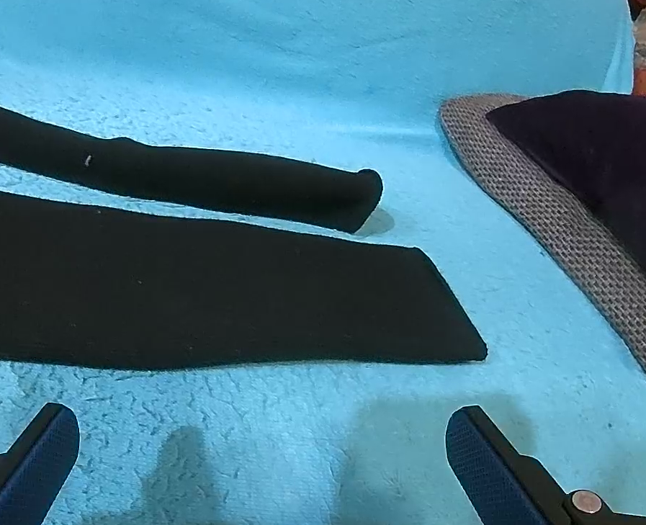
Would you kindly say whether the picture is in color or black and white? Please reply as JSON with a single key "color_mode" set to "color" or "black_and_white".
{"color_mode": "color"}
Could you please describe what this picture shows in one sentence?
Two long pieces of black fabric lie on a light blue cloth-covered surface, with a grey textured item and a dark cushion-like item on the right and the gripper's two fingertips at the bottom.
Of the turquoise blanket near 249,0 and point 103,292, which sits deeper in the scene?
The turquoise blanket near 249,0.
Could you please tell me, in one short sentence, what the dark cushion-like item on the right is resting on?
It is resting on a grey, woven-textured item.
